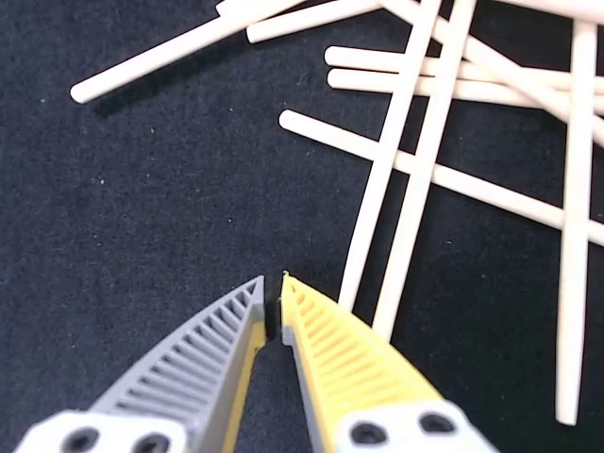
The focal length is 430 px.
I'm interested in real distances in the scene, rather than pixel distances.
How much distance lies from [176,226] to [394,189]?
71 millimetres

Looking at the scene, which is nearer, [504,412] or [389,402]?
[389,402]

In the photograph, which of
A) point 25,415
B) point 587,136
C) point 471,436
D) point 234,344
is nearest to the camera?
point 471,436

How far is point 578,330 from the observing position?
0.118 m

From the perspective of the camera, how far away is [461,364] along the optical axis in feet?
0.420

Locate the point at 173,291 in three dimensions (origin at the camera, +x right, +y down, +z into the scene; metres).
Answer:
(-0.039, 0.023, 0.141)

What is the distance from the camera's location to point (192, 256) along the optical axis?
0.141 meters

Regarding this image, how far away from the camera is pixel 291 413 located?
133mm

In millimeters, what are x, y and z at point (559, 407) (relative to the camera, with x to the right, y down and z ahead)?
(75, 52, 120)

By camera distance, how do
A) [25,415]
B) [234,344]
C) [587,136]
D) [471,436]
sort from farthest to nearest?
[25,415] > [587,136] > [234,344] > [471,436]

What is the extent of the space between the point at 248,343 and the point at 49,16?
13.8 cm

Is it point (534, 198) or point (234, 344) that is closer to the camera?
point (234, 344)

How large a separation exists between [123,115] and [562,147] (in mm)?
141

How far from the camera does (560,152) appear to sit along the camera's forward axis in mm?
129

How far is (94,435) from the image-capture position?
7.1 centimetres

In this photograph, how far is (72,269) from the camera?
0.146 metres

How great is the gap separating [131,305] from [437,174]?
0.349 ft

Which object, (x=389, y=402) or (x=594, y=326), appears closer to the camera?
(x=389, y=402)

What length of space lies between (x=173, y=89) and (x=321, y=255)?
7.5 cm

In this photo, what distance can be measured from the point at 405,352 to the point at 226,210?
0.071m

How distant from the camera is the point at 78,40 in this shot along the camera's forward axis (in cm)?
15.2

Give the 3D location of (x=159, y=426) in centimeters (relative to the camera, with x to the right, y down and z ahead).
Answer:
(-2.2, 3.4, 7.1)

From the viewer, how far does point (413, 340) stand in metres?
0.130
